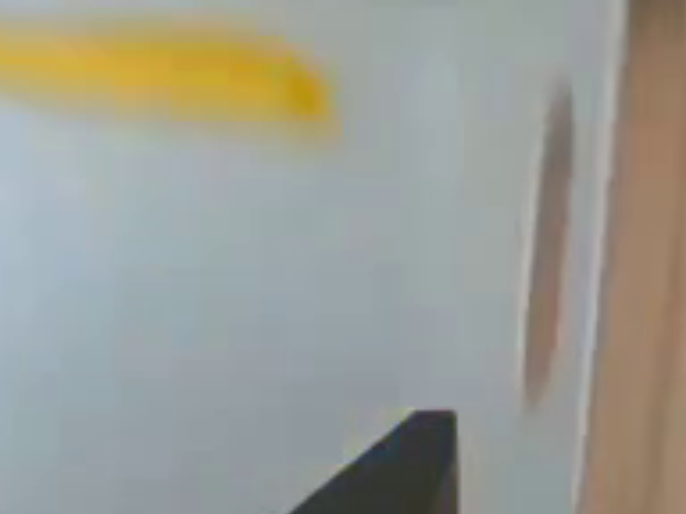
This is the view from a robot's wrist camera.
Is the point at (x=573, y=176) at a shallower depth than the point at (x=487, y=148)? Write 1 for yes and 0 for no.
=> 1
does the point at (x=401, y=73) sit further than 200 millimeters away from the lens
Write 1 for yes and 0 for no.
=> 1
Is it the case that the point at (x=166, y=401) lies farther from the camera than the point at (x=594, y=144)? Write 1 for yes and 0 for no.
=> 1
What's the depth of the point at (x=569, y=433) in this frame (millimetres)? A rough figure will do. Reply in plain English.
=> In camera coordinates, the point at (x=569, y=433) has a depth of 202 millimeters.
How far away does the point at (x=91, y=87) sit from the point where this was shot (millimetres)? A rough figure will do. Reply in plain English.
=> The point at (x=91, y=87) sits 258 millimeters from the camera.
If you stretched a string from the point at (x=569, y=433) straight to the point at (x=487, y=148), how long would it be (millimetres)? A rough figure will do. Reply in plain English.
=> The estimated distance from the point at (x=487, y=148) to the point at (x=569, y=433) is 75 millimeters.
